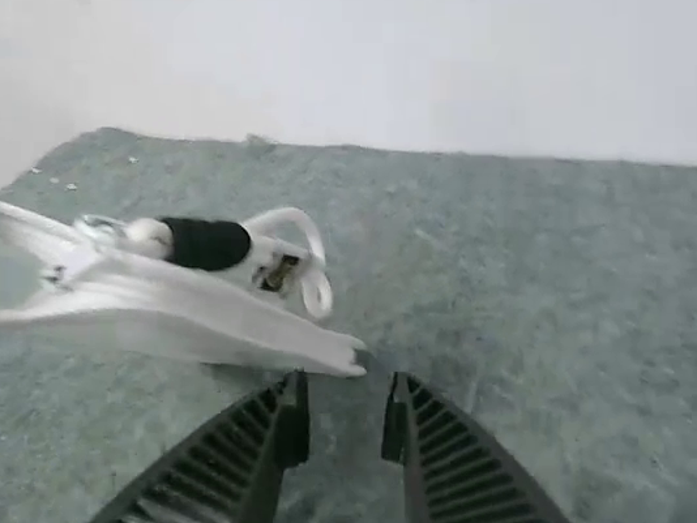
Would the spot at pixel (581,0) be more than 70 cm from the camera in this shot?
Nope
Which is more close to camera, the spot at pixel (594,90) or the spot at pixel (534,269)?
spot at pixel (534,269)
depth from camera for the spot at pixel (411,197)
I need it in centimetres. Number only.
44.3
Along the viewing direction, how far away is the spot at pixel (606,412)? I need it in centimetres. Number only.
27.1
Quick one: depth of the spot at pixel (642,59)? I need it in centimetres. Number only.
38.4
